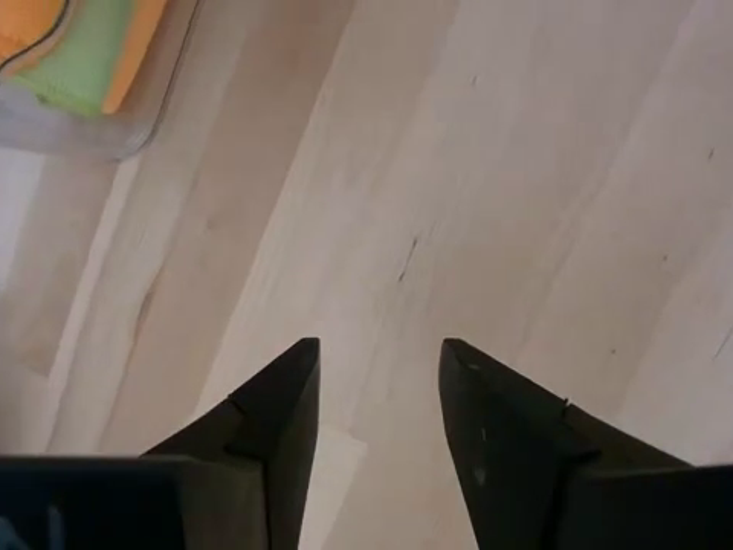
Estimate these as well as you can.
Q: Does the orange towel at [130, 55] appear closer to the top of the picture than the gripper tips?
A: yes
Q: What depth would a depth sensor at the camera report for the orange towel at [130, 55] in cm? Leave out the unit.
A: 24
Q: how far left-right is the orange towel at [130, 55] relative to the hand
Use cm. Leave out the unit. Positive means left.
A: 11
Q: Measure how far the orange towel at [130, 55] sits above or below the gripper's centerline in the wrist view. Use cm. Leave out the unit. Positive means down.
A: -8
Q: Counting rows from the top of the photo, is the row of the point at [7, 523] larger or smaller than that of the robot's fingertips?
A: larger
